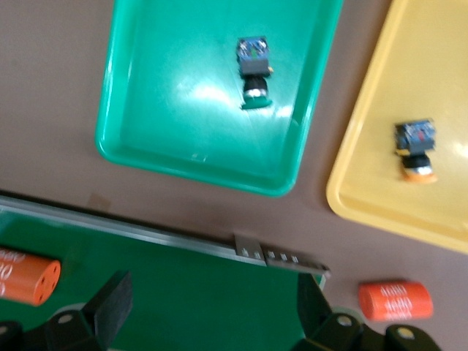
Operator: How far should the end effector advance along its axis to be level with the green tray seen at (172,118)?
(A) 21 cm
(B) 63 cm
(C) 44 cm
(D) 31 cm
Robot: A
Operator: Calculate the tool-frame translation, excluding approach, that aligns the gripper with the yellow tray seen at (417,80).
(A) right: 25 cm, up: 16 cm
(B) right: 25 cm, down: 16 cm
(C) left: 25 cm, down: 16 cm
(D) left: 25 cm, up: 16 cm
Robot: A
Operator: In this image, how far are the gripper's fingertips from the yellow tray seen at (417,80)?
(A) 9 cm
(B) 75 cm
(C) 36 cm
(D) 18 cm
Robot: C
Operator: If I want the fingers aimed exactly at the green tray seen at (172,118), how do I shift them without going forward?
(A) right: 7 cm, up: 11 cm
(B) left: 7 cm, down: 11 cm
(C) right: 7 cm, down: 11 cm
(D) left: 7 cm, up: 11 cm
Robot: D
